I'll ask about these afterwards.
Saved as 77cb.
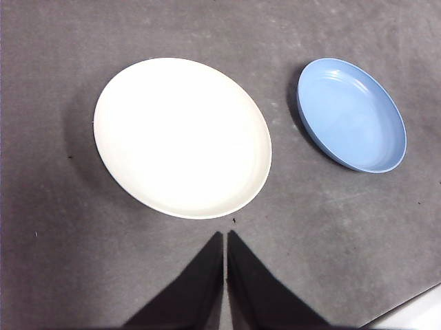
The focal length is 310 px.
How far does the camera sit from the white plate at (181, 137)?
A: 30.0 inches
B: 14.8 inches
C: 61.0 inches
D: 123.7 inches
B
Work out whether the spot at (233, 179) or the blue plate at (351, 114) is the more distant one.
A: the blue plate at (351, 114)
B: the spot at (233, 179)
A
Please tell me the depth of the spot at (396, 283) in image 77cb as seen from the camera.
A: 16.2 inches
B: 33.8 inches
A
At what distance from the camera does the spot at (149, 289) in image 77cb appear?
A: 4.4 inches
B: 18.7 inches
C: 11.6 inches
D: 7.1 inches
C
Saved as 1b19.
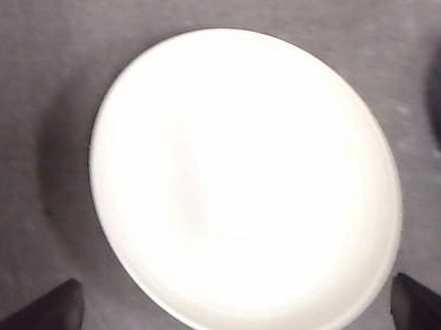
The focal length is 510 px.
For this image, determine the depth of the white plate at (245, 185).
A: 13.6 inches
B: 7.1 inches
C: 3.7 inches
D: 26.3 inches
A
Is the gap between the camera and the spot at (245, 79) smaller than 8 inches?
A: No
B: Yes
A
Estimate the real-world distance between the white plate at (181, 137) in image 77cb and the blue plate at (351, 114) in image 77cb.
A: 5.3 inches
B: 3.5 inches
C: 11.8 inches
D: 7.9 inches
C
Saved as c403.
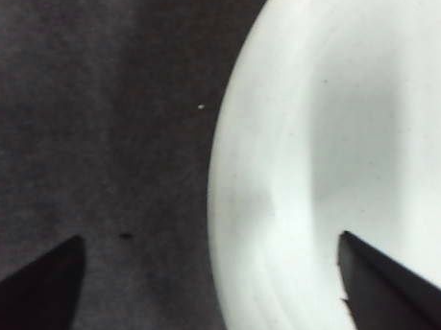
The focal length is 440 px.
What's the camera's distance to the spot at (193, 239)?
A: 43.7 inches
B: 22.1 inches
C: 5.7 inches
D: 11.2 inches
C
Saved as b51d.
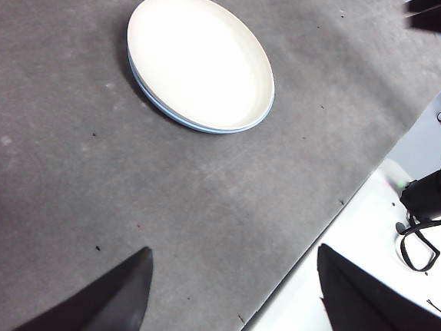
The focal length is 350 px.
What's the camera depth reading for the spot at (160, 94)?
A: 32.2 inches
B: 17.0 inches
B
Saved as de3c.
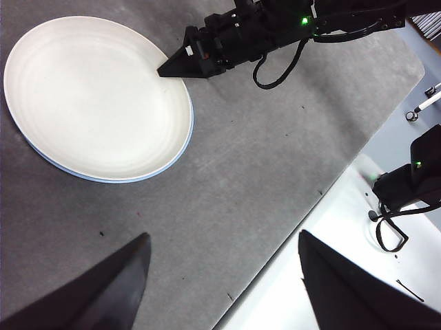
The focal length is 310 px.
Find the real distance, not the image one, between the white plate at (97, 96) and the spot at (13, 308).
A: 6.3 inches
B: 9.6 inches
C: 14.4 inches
B
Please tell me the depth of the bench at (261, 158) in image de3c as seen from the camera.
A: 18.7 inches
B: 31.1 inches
A
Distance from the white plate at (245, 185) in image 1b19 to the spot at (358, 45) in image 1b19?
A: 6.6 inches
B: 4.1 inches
A
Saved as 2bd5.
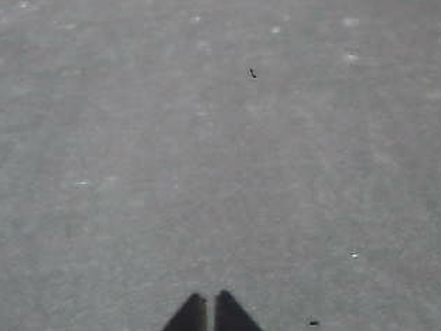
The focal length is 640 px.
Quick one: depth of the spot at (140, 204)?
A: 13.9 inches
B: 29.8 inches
A
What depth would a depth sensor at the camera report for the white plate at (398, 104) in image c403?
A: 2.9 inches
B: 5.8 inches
B
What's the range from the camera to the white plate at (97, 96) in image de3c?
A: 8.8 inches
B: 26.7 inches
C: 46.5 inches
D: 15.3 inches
D
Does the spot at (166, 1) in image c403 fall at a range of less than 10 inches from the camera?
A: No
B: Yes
B
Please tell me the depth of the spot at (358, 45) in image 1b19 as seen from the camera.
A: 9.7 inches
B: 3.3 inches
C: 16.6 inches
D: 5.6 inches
C
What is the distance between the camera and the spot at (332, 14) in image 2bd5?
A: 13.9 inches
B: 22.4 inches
B
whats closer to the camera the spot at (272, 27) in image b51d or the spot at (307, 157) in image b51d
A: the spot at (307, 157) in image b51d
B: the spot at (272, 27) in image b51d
A
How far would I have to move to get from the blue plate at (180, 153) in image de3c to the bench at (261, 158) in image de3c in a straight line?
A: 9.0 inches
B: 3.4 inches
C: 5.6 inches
C
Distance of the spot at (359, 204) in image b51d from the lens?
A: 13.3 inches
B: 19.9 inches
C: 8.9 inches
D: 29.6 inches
B
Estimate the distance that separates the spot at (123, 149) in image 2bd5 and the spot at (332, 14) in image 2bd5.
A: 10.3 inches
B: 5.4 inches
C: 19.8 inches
A
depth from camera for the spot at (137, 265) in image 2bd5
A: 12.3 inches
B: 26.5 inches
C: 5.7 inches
A
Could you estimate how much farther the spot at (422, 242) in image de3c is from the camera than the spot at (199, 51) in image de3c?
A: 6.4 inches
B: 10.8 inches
A
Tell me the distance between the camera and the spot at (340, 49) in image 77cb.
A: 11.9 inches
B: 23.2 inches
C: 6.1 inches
B
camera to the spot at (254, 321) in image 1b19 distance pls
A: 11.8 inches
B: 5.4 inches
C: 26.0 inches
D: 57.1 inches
A
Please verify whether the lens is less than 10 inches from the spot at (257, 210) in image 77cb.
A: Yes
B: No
B
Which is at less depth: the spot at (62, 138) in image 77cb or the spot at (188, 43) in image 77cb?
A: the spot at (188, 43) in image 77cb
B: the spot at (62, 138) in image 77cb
B
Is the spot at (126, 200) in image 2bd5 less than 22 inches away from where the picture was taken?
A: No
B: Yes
B
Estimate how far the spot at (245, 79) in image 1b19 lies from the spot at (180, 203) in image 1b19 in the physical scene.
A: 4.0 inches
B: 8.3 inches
A
